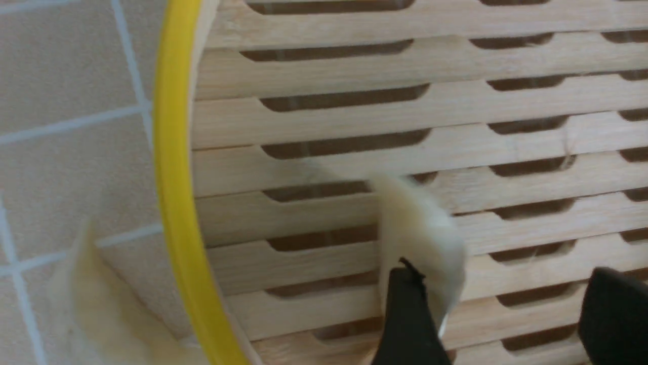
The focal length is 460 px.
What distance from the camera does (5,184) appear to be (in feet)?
0.503

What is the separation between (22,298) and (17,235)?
2.1cm

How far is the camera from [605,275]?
110 millimetres

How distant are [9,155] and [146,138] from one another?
4.4 cm

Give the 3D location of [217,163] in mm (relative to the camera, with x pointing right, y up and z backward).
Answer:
(-34, 8, -139)

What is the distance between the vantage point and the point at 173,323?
16.2 cm

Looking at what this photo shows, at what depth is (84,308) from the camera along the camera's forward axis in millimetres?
155

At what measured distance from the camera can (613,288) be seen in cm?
10.5

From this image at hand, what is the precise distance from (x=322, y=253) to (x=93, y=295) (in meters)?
0.079

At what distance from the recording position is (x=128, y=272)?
0.161 metres

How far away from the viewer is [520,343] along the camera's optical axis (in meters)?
0.159

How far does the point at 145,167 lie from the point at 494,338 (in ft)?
0.444

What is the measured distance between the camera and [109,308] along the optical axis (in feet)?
0.513

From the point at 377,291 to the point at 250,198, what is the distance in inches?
2.11

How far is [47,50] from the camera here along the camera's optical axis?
0.158m

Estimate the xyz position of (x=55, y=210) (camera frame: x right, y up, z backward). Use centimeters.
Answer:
(-9.3, -0.8, -15.7)

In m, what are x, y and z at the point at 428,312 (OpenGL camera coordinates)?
(0.021, -0.026, -0.094)

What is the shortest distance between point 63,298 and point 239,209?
7.0 centimetres
